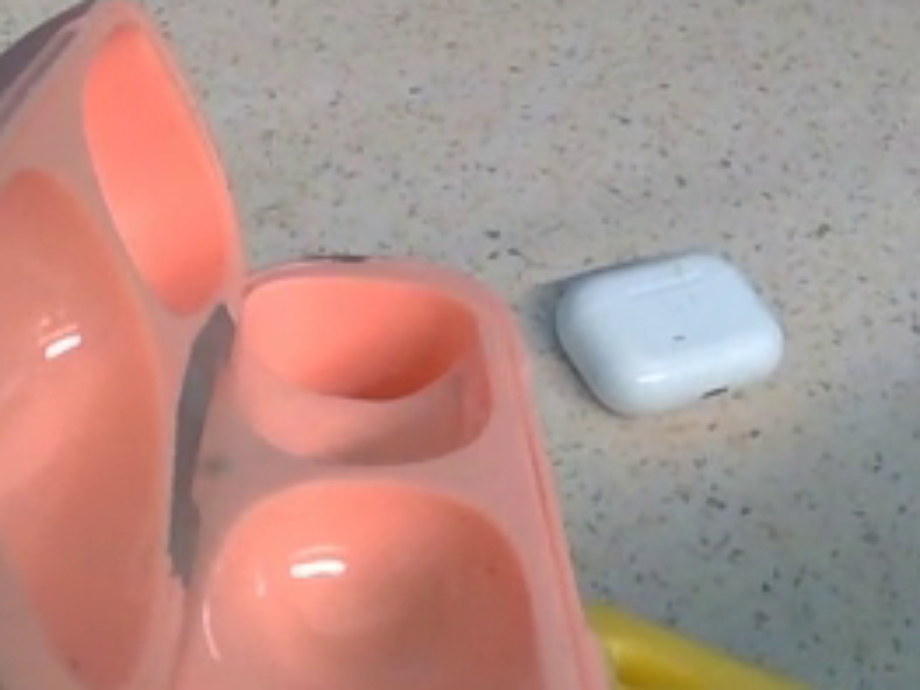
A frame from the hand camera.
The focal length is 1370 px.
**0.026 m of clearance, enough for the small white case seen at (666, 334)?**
No.

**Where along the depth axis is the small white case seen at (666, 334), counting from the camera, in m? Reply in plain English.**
Somewhere near 0.37 m.

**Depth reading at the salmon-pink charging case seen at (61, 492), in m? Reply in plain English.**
The depth is 0.06 m.

